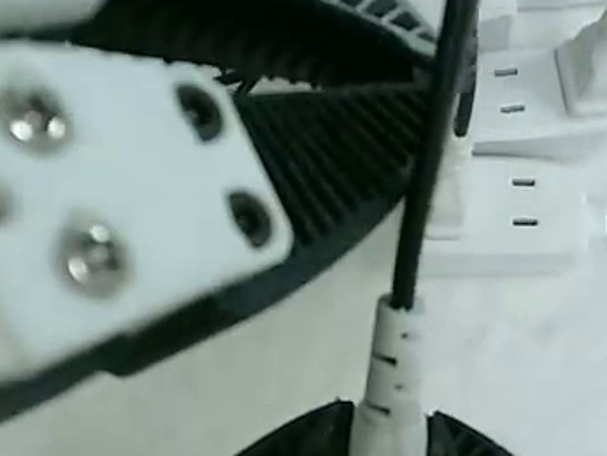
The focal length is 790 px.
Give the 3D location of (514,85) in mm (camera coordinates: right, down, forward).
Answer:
(61, -42, 230)

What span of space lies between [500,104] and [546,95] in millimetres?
14

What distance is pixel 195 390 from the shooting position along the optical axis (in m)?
0.218

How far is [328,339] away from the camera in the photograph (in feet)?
0.716

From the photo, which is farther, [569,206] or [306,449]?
[569,206]

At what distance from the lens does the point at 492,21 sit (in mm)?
230

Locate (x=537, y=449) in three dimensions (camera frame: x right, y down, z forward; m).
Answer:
(0.063, 0.060, 0.206)

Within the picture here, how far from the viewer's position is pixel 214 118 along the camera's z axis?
0.252ft

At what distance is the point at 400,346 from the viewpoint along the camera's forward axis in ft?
0.366

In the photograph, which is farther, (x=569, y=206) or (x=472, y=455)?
(x=569, y=206)

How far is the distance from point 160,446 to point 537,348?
10.6 cm

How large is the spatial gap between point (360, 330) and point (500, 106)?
76 millimetres

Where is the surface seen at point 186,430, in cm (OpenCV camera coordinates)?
(-3.1, 5.4, 21.5)

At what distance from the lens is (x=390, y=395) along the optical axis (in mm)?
113

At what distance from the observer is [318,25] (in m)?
0.102

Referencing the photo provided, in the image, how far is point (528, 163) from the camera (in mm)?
224

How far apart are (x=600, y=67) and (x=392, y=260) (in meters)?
0.079

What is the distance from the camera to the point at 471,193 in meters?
0.223

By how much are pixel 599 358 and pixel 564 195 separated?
0.047m

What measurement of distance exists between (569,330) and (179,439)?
0.110 metres

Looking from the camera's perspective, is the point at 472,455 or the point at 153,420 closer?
the point at 472,455
